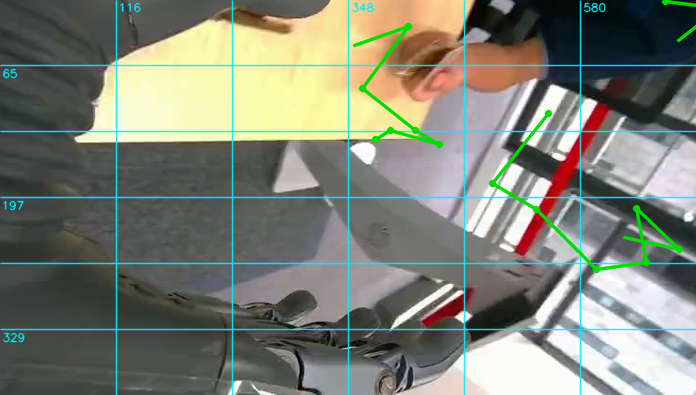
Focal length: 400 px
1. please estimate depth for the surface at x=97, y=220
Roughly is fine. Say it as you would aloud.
four feet
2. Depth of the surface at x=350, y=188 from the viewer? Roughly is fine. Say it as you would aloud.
four feet
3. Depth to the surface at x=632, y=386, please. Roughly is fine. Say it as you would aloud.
ten feet
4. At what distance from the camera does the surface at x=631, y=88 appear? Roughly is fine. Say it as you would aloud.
three feet
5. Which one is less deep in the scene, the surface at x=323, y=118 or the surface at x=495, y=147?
the surface at x=323, y=118
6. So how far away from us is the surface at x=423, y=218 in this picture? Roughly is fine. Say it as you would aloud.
four feet
